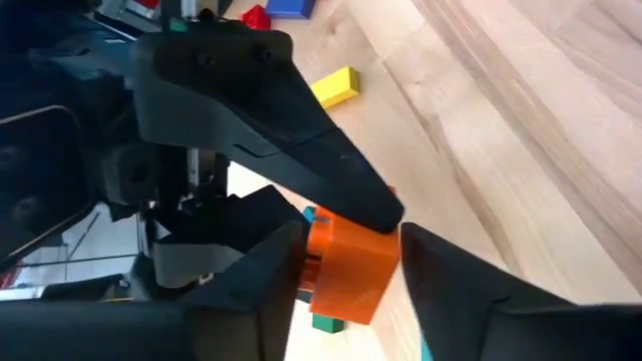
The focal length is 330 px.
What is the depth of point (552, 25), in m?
0.199
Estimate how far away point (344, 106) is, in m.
0.308
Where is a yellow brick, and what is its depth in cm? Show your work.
Location: (335, 88)
Opposite edges: (331, 74), (344, 99)
Apparent span = √((344 - 331)² + (99 - 74)²) = 28 px
Physical span ≈ 2.8 cm
Depth = focal length · physical span / apparent span = 330 · 2.8 / 28 = 33.0 cm
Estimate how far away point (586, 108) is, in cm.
18.2
